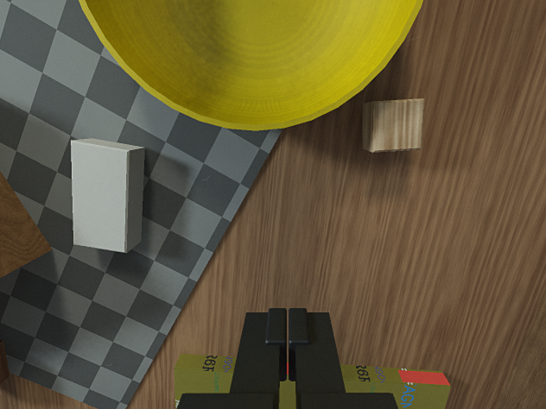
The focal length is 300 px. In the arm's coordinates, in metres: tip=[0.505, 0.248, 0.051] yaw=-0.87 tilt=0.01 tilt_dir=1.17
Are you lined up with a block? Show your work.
Block: pixel (392, 125)
Where the gripper would land: (288, 226)
Error right in the picture ≈ 0.062 m
Error up in the picture ≈ 0.073 m
Picture right, in the arm's axes = (cos(yaw), sin(yaw)) = (cos(-0.87), sin(-0.87)) = (0.645, -0.764)
Picture up, in the arm's axes = (-sin(yaw), cos(yaw)) = (0.764, 0.645)
Move = error right · picture right + error up · picture up = 0.062 · (0.645, -0.764) + 0.073 · (0.764, 0.645) = (0.096, 0.000) m
Target = tip + move = (0.505, 0.248) + (0.096, 0.000) = (0.601, 0.248) m
Length of the move = √(0.096² + 0.000²) = 0.096 m
Lined up (within 0.02 m)? 0.096 ≥ 0.02, so no
